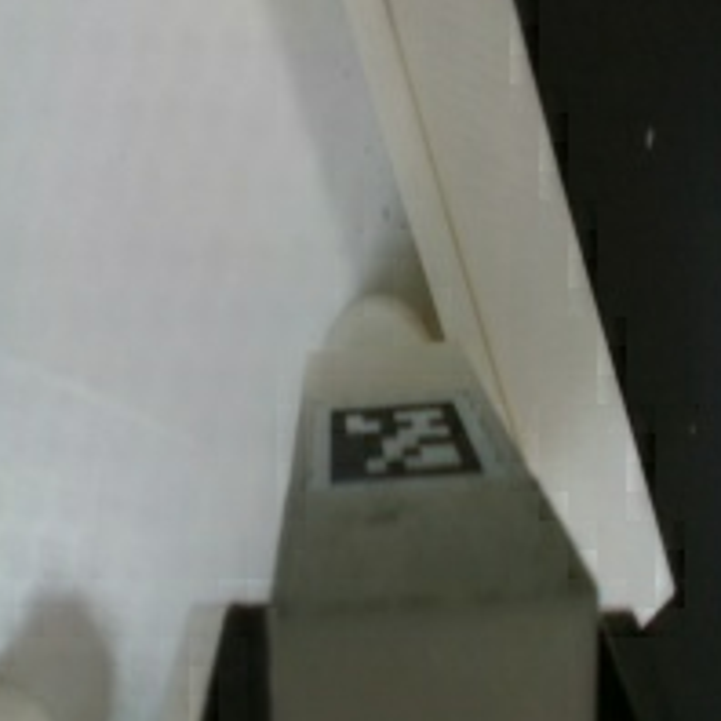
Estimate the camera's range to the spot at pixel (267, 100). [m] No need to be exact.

~0.14 meters

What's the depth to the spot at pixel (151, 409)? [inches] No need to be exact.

~6 inches

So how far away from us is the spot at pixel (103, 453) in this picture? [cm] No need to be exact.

~15 centimeters

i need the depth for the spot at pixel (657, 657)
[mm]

~154 millimeters

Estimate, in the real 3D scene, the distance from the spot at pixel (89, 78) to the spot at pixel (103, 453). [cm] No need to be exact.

~5 centimeters

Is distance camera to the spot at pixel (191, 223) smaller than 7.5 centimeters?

no

